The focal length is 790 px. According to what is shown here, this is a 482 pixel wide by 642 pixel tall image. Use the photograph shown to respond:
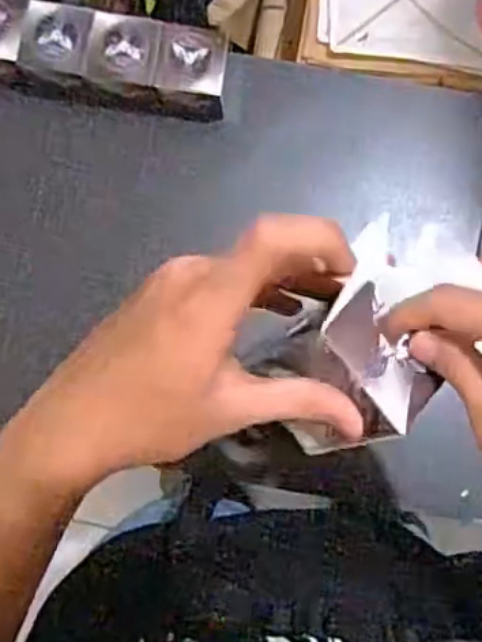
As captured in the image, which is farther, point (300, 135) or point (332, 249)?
point (300, 135)

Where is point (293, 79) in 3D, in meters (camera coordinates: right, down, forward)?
(0.052, -0.237, 0.759)

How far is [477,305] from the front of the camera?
32.0 cm

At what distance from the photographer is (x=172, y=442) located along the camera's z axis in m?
0.343

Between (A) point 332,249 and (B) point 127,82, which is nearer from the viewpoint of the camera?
(A) point 332,249

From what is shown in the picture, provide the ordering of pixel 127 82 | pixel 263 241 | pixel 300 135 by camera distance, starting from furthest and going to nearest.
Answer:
1. pixel 300 135
2. pixel 127 82
3. pixel 263 241

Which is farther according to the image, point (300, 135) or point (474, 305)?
point (300, 135)

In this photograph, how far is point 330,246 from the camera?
11.97 inches

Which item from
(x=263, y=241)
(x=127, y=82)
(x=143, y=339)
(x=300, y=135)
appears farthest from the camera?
(x=300, y=135)

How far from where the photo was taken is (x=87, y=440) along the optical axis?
343 millimetres

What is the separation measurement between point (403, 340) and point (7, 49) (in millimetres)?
506

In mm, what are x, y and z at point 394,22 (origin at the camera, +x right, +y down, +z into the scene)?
(171, -335, 857)

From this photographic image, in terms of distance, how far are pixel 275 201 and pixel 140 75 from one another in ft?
0.595

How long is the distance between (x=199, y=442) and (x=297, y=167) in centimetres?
48.3

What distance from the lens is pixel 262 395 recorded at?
1.100 ft

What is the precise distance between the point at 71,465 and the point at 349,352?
0.127m

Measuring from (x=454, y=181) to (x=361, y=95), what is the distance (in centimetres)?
12.4

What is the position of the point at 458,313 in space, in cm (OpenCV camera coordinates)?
(9.1, -0.3, 32.4)

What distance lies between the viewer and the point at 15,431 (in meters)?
0.350

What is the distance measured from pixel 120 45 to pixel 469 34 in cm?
40.4

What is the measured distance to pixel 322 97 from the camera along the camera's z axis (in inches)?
29.91

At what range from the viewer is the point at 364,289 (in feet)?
1.133

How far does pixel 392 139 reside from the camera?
2.458 feet
